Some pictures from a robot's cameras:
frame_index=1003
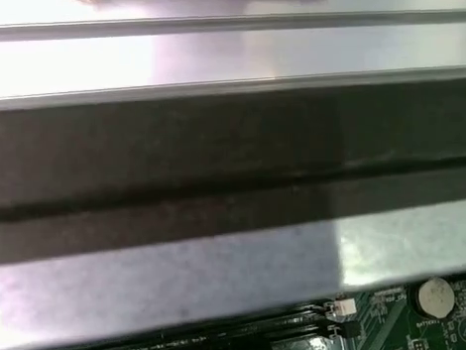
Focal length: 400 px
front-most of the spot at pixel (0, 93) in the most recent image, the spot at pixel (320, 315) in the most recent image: The spot at pixel (320, 315) in the most recent image.
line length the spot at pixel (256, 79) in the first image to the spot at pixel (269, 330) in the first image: 14 centimetres.
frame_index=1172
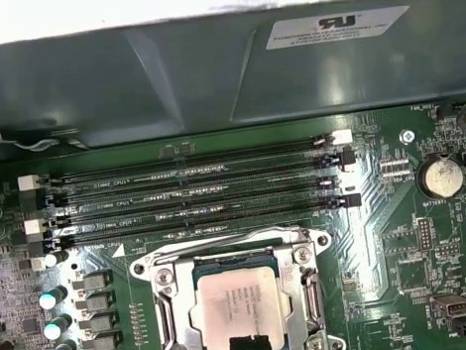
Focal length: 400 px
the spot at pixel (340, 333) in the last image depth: 20 centimetres.
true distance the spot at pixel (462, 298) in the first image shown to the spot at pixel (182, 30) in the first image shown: 21 centimetres.
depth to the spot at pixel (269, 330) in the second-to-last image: 17 centimetres.
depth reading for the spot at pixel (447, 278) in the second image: 20 centimetres.
